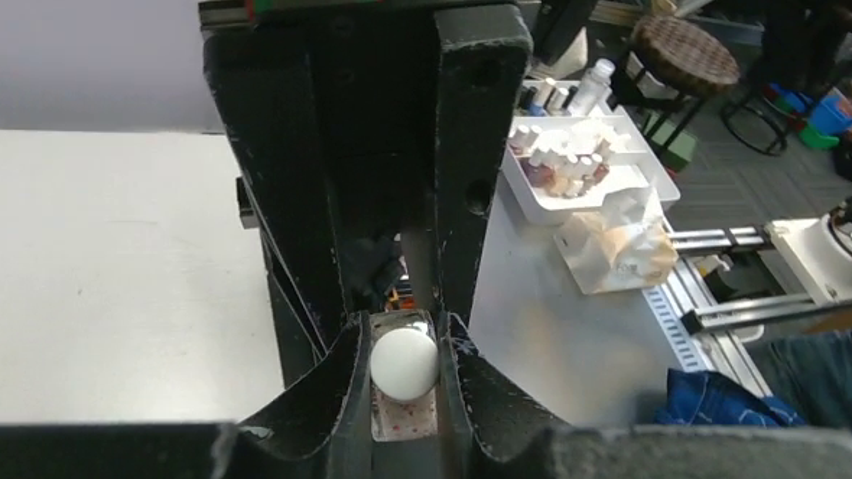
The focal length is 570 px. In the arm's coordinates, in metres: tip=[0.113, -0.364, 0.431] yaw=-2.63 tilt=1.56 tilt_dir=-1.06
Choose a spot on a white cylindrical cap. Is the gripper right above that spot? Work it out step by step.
White cylindrical cap: pixel (403, 358)
Going straight down, the gripper lands at: (408, 324)
Offset right in the image ≈ -0.005 m
Offset up in the image ≈ -0.018 m
Image right, in the arm's axes = (cos(yaw), sin(yaw)) = (cos(-2.63), sin(-2.63)) = (-0.872, -0.490)
Image up, in the arm's axes = (-sin(yaw), cos(yaw)) = (0.490, -0.872)
Move = offset right × image right + offset up × image up = -0.005 × (-0.872, -0.490) + (-0.018) × (0.490, -0.872) = (-0.004, 0.018) m
Target = tip + move = (0.113, -0.364) + (-0.004, 0.018) = (0.109, -0.346) m
Length of the move = √((-0.004)² + 0.018²) = 0.018 m
Lined up (within 0.02 m)? 0.018 < 0.02, so yes
